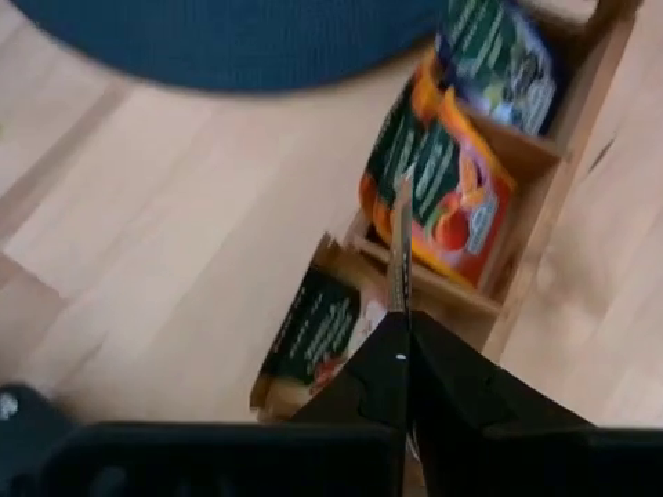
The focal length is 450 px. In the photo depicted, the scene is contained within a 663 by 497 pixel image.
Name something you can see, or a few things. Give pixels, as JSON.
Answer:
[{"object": "thin flat sachet", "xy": [399, 249]}]

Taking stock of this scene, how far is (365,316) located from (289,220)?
84mm

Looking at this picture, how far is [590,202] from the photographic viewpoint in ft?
0.799

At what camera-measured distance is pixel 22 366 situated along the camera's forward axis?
231 mm

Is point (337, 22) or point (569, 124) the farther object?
point (337, 22)

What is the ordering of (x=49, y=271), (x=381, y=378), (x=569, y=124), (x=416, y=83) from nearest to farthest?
(x=381, y=378) < (x=416, y=83) < (x=569, y=124) < (x=49, y=271)

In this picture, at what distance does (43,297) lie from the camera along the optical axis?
0.238m

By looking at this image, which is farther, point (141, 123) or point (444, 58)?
point (141, 123)

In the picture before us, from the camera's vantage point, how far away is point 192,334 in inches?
9.20

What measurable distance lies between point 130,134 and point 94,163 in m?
0.025

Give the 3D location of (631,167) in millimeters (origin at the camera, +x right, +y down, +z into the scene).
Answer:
(172, -46, 247)

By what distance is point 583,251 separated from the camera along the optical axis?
0.782 feet

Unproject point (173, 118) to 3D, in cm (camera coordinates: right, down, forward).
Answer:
(-8.9, -7.4, 25.7)

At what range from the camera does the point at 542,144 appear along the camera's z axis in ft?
0.662

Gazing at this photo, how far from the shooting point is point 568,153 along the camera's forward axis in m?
0.197

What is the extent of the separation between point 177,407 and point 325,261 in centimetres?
12.2

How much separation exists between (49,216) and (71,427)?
0.113 m

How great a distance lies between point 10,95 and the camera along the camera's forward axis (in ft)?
0.851
